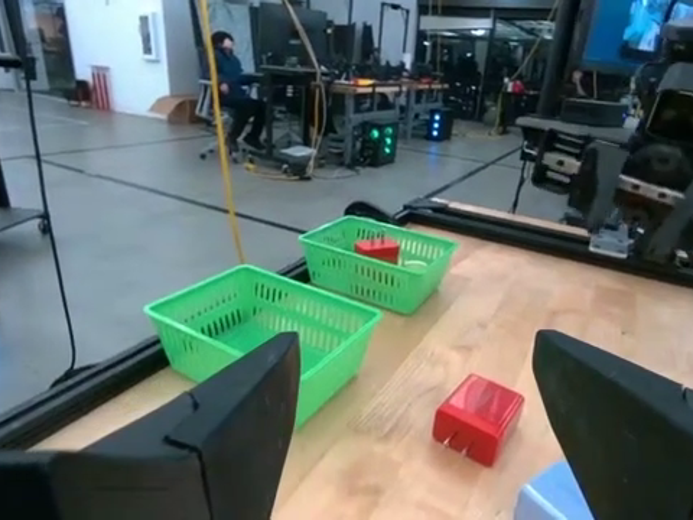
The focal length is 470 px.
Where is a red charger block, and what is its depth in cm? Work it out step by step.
Position in the image: (478, 412)
Endpoints: (459, 449), (493, 382)
Size in the image = √((493 − 459)² + (449 − 382)²) = 75 px
Real size ≈ 5.4 cm
Depth = focal length × real size / size in the image = 470 × 5.4 / 75 = 33.8 cm
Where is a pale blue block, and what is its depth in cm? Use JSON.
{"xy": [559, 491], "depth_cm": 25.2}
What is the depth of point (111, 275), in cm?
229.0
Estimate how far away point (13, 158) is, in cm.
384.8
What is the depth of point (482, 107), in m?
5.848
